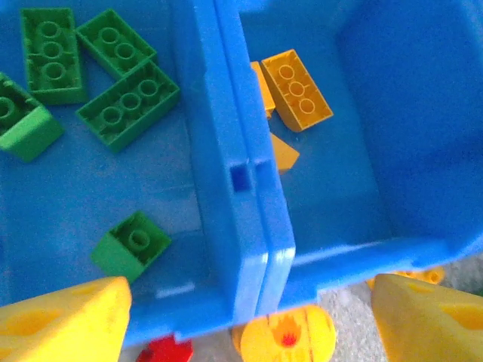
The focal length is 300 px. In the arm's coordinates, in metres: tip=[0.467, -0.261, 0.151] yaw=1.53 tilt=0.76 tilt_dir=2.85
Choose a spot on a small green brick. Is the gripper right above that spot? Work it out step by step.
Small green brick: pixel (130, 248)
Spot straight below the gripper: (230, 286)
Gap right in the picture ≈ -0.052 m
Gap up in the picture ≈ 0.018 m
Picture right, in the arm's axes = (cos(yaw), sin(yaw)) = (cos(1.53), sin(1.53)) = (0.041, 0.999)
Picture up, in the arm's axes = (-sin(yaw), cos(yaw)) = (-0.999, 0.041)
Move = gap right * picture right + gap up * picture up = -0.052 * (0.041, 0.999) + 0.018 * (-0.999, 0.041) = (-0.020, -0.051) m
Target = tip + move = (0.467, -0.261) + (-0.020, -0.051) = (0.447, -0.312) m
Length of the move = sqrt((-0.020)^2 + (-0.051)^2) = 0.055 m
Lined up (within 0.02 m)? 0.055 >= 0.02, so no
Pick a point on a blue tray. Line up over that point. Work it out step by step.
Blue tray: pixel (383, 186)
Spot straight below the gripper: (230, 286)
Gap right in the picture ≈ 0.138 m
Gap up in the picture ≈ 0.072 m
Picture right, in the arm's axes = (cos(yaw), sin(yaw)) = (cos(1.53), sin(1.53)) = (0.041, 0.999)
Picture up, in the arm's axes = (-sin(yaw), cos(yaw)) = (-0.999, 0.041)
Move = gap right * picture right + gap up * picture up = 0.138 * (0.041, 0.999) + 0.072 * (-0.999, 0.041) = (-0.066, 0.141) m
Target = tip + move = (0.467, -0.261) + (-0.066, 0.141) = (0.401, -0.120) m
Length of the move = sqrt((-0.066)^2 + 0.141^2) = 0.156 m
Lined up before moving (within 0.02 m)? 0.156 >= 0.02, so no
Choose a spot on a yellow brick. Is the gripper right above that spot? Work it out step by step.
Yellow brick: pixel (300, 105)
Spot straight below the gripper: (230, 286)
Gap right in the picture ≈ 0.064 m
Gap up in the picture ≈ 0.129 m
Picture right, in the arm's axes = (cos(yaw), sin(yaw)) = (cos(1.53), sin(1.53)) = (0.041, 0.999)
Picture up, in the arm's axes = (-sin(yaw), cos(yaw)) = (-0.999, 0.041)
Move = gap right * picture right + gap up * picture up = 0.064 * (0.041, 0.999) + 0.129 * (-0.999, 0.041) = (-0.126, 0.069) m
Target = tip + move = (0.467, -0.261) + (-0.126, 0.069) = (0.341, -0.192) m
Length of the move = sqrt((-0.126)^2 + 0.069^2) = 0.144 m
Lined up (within 0.02 m)? 0.144 >= 0.02, so no
